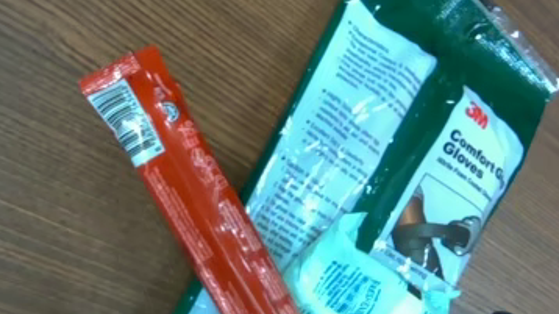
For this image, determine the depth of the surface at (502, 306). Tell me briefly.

The range from the camera to the surface at (502, 306) is 30.2 centimeters.

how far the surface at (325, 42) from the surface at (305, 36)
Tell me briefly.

Taking depth into account, the surface at (325, 42) and the surface at (305, 36) are 1.0 centimeters apart.

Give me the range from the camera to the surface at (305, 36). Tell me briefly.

The range from the camera to the surface at (305, 36) is 22.6 centimeters.

